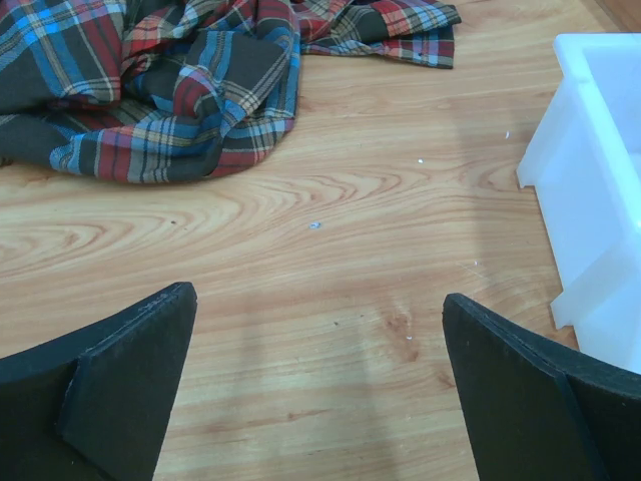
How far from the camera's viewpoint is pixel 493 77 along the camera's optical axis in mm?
319

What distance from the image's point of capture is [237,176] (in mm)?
280

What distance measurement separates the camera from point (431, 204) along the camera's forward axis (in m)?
0.262

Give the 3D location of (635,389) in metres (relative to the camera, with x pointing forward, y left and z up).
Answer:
(0.070, -0.052, -0.025)

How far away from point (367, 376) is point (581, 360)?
0.431 ft

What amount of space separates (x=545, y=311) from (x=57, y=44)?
326mm

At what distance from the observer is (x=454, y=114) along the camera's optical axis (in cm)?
30.1

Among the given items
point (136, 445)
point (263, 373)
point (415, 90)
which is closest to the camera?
point (136, 445)

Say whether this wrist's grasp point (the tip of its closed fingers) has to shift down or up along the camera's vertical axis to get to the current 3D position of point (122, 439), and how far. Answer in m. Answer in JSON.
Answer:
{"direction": "down", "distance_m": 0.026}

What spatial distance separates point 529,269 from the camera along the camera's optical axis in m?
0.237

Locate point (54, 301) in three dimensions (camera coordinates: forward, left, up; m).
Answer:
(0.239, 0.148, -0.034)

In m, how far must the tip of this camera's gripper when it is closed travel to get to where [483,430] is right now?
0.064

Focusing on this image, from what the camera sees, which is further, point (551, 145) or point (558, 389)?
point (551, 145)

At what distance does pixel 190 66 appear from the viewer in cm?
28.3

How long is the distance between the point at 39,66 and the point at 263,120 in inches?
5.54

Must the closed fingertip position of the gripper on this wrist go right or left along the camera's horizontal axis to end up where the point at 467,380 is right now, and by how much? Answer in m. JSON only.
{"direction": "right", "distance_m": 0.043}

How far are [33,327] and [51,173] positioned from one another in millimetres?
110

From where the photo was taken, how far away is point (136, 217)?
0.266 m

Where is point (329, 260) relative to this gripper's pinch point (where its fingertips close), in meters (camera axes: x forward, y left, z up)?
(0.096, -0.005, 0.009)

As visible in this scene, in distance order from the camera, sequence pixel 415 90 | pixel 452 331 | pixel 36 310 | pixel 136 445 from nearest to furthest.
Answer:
pixel 136 445 → pixel 452 331 → pixel 36 310 → pixel 415 90

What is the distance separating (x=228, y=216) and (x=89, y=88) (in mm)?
115

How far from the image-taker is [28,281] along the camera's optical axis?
0.246 metres

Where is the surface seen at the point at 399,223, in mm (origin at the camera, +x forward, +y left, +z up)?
(256, -46, 10)

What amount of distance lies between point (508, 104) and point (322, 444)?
25.5cm

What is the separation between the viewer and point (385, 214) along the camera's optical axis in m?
0.260

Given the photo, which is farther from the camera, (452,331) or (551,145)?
(551,145)

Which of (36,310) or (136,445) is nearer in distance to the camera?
(136,445)
